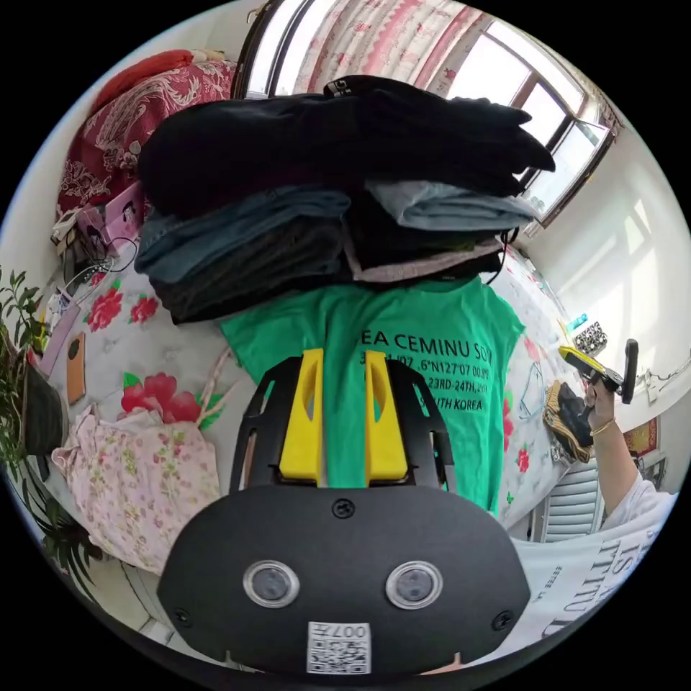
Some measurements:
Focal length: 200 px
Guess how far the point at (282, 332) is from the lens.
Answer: Approx. 39.3 centimeters.
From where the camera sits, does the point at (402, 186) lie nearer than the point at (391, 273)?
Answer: Yes.
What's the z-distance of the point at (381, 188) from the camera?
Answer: Approx. 23.8 centimeters.
